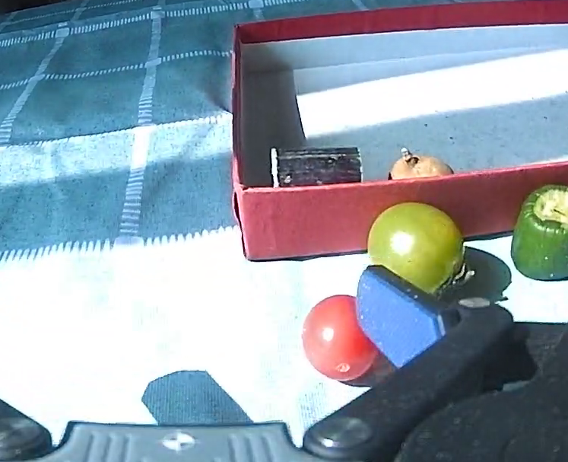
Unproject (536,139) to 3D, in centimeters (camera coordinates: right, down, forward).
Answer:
(13.3, -4.2, 27.3)

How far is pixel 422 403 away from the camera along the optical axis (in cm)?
7.4

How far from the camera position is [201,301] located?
0.205 m

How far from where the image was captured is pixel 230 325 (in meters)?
0.195

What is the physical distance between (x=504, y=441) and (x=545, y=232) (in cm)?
14.1

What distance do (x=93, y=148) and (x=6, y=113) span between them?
0.099m

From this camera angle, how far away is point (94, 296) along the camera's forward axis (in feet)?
0.682

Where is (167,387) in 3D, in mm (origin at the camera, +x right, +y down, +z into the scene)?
(-35, 51, 174)

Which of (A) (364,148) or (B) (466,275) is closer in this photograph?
(B) (466,275)

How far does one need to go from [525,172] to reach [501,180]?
1.0 centimetres

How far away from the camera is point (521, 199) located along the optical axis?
0.206 metres

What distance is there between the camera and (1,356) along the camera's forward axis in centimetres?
18.2

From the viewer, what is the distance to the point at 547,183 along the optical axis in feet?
0.668

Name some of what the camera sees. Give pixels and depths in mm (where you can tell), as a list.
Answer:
- green tomato [416, 245]: 182 mm
- small brown fruit [420, 167]
- white floor [143, 328]: 195 mm

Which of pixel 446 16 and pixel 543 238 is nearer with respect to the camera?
pixel 543 238

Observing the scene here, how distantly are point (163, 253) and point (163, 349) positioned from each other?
0.051 m

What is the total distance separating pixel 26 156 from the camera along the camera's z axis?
11.57 inches

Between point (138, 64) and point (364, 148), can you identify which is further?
point (138, 64)
